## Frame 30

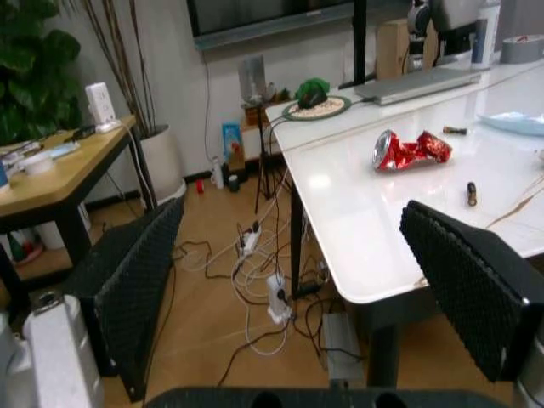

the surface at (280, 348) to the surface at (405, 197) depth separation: 0.815 metres
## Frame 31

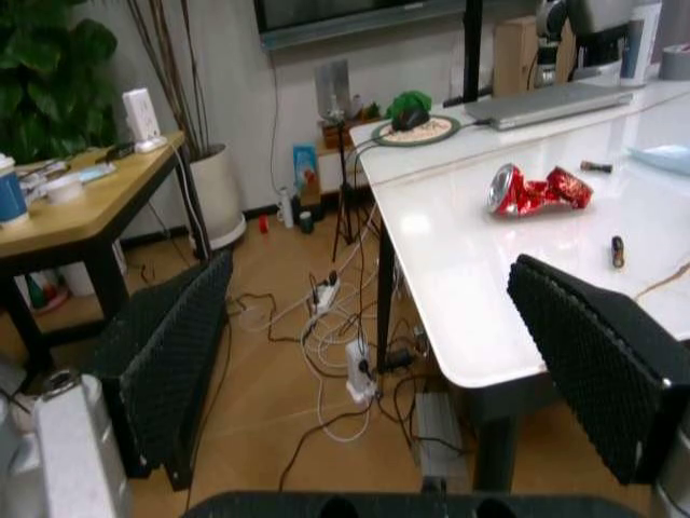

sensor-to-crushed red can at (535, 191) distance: 0.463 metres
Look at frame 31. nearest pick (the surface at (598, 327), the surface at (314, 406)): the surface at (598, 327)
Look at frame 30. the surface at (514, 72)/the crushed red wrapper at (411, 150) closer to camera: the crushed red wrapper at (411, 150)
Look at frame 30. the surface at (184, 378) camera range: 1.185 metres
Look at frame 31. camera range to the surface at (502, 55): 2.115 metres
